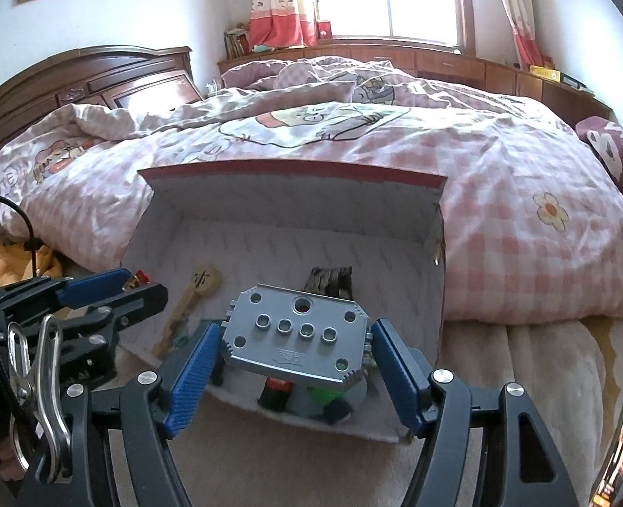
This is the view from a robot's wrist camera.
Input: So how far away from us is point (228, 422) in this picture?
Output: 17.7 cm.
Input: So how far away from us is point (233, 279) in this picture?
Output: 24.8 cm.
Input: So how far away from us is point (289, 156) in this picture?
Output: 31.2 cm.
